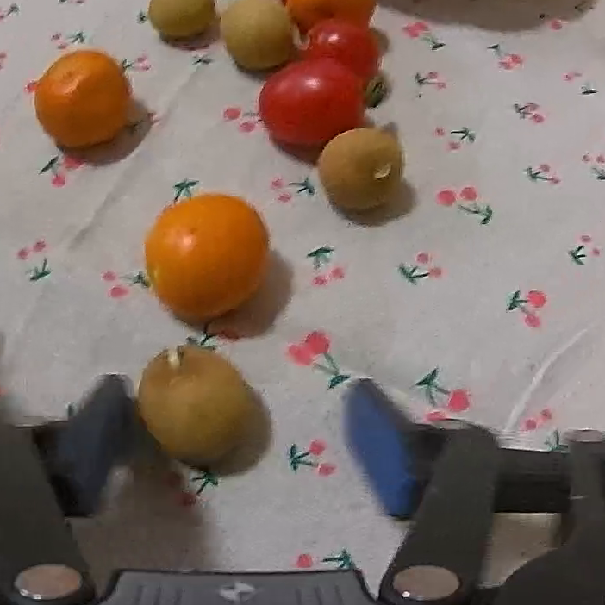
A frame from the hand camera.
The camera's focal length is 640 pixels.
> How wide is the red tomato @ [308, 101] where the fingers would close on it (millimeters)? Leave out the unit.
34
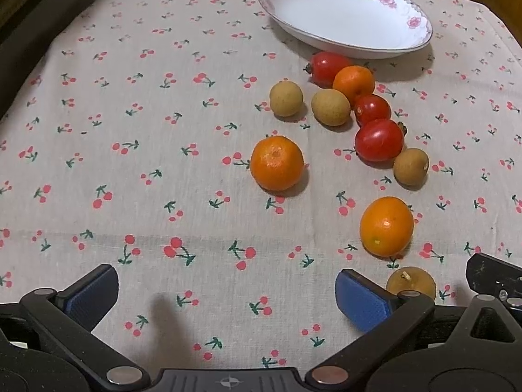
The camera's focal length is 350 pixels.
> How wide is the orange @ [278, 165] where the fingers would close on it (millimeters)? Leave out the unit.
34
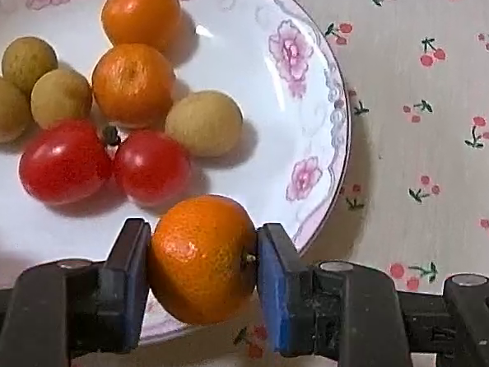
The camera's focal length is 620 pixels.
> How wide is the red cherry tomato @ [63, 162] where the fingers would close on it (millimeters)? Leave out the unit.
35
